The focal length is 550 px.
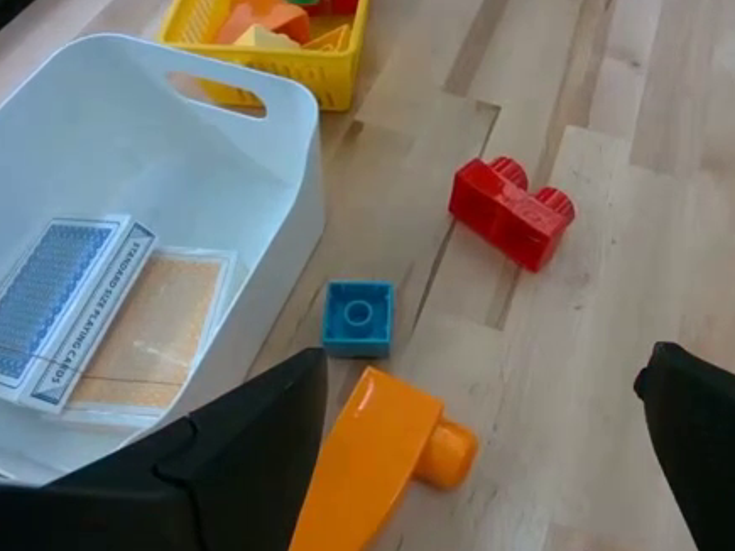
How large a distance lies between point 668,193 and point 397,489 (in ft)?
0.77

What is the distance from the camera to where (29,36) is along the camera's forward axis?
16.51 inches

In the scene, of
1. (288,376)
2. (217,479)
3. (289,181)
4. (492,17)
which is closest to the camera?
(217,479)

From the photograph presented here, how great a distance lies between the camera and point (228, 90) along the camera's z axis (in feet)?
0.98

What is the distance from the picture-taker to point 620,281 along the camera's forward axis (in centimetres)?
28.4

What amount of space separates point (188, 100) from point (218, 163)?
39 millimetres

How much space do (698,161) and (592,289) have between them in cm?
12.2

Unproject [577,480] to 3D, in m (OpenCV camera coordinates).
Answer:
(0.095, 0.093, 0.238)

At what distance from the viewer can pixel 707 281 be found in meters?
0.28

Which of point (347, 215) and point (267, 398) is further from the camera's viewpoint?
point (347, 215)

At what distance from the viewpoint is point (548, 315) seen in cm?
27.9

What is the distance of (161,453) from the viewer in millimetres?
68

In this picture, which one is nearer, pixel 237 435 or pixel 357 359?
pixel 237 435

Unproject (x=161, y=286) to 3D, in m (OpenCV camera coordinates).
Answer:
(-0.098, 0.005, 0.279)

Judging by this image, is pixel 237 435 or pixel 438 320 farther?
pixel 438 320

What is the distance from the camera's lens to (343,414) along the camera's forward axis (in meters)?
0.23

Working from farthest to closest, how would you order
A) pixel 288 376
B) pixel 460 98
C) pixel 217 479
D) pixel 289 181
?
pixel 460 98, pixel 289 181, pixel 288 376, pixel 217 479

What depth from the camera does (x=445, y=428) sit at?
0.757 ft

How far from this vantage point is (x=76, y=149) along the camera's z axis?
306 mm

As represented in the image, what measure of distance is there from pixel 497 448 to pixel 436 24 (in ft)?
1.00

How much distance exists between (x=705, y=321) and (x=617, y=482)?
100mm

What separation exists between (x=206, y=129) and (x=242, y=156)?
24 millimetres

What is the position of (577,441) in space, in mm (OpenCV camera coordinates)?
(98, 78, 247)
